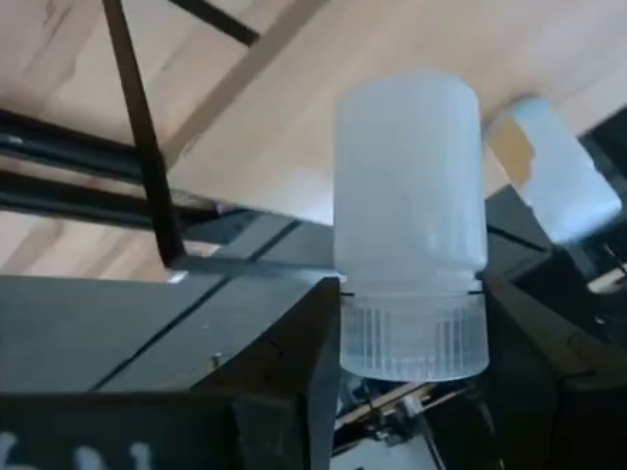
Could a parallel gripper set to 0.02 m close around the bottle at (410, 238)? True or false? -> false
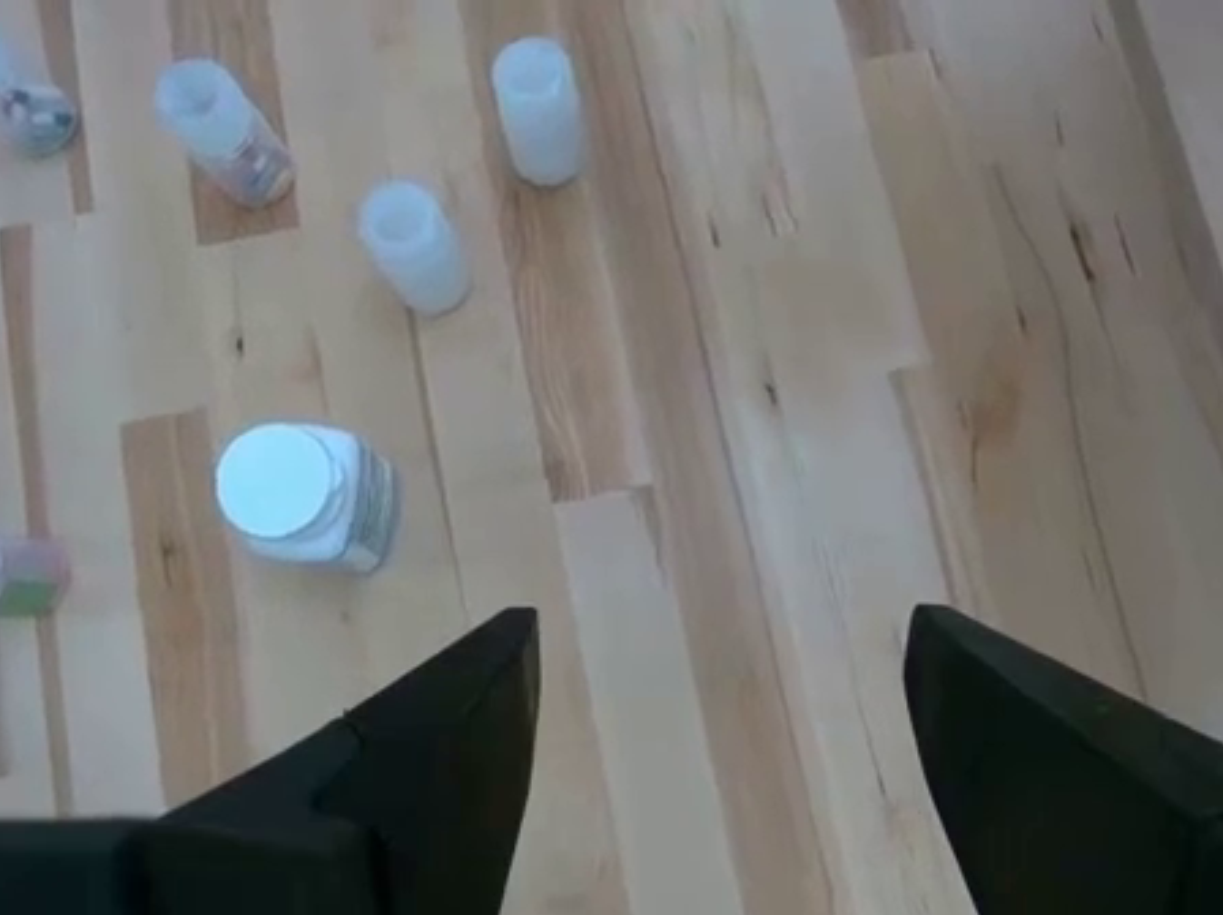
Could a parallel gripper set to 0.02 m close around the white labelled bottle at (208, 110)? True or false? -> false
